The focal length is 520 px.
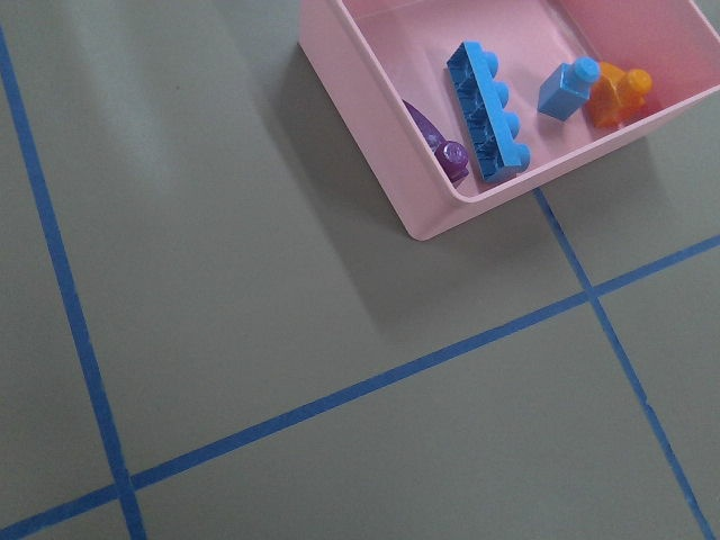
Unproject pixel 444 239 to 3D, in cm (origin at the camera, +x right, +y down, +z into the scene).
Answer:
(7.3, -2.9, 45.2)

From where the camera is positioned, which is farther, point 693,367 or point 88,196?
point 693,367

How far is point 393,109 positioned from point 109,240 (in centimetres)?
22.8

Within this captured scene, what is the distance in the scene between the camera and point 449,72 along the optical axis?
0.51 metres

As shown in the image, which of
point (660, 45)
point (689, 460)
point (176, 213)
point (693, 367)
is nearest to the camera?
point (176, 213)

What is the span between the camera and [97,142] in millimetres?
406

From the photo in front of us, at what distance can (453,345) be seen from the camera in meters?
0.42

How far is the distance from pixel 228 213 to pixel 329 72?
5.81 inches

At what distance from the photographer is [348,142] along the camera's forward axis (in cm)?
45.8

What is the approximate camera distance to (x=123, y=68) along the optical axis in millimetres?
430

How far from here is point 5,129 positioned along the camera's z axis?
393 mm

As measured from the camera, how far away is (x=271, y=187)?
1.408 ft

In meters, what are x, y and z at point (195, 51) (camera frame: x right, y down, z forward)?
(-0.142, -0.191, 0.450)

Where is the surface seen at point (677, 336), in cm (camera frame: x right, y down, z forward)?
(29.0, 5.8, 47.7)

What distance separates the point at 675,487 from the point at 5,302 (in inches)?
21.08

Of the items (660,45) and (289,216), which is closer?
(289,216)

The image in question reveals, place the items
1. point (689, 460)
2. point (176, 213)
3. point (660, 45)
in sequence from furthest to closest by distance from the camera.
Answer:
point (660, 45) → point (689, 460) → point (176, 213)

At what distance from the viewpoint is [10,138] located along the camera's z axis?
39.2 centimetres

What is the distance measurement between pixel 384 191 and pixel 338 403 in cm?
18.1

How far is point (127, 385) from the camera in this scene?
1.181 ft

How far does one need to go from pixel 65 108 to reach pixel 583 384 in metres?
0.47

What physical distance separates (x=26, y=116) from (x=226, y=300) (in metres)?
0.21

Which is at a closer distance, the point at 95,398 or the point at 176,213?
the point at 95,398
